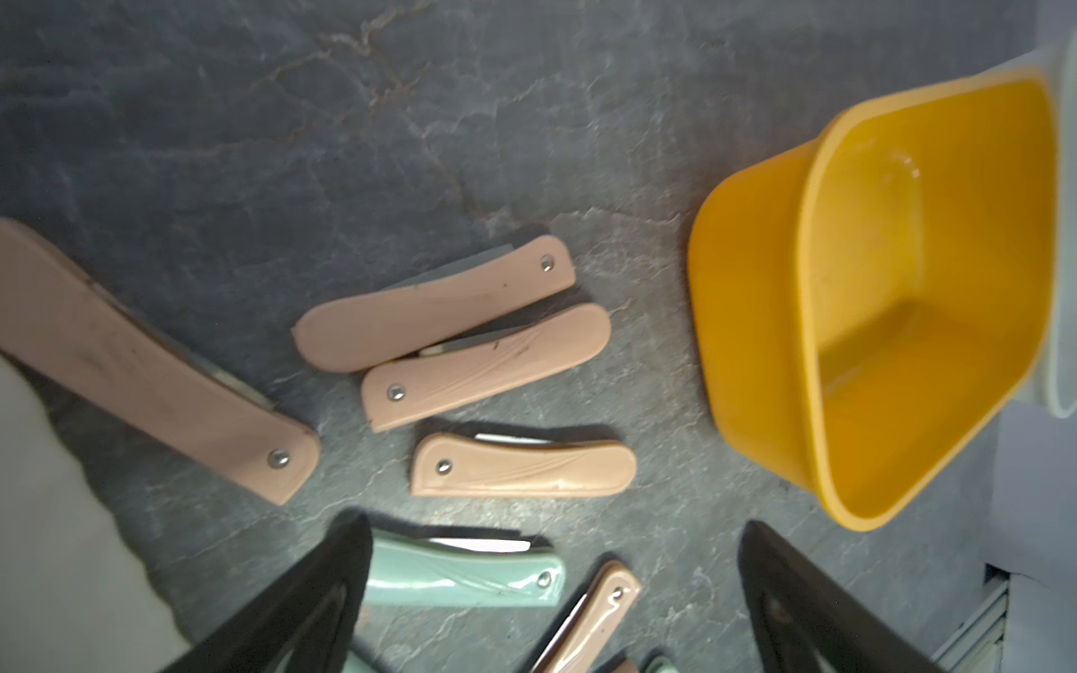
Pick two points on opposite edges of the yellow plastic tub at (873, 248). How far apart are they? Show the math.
Physical span ~ 16.4 cm
Edge pixels: (857, 105), (916, 493)
Span in pixels = sqrt((916 - 857)**2 + (493 - 105)**2) = 392 px
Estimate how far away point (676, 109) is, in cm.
18.1
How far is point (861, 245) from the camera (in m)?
0.249
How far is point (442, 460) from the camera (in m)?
0.141
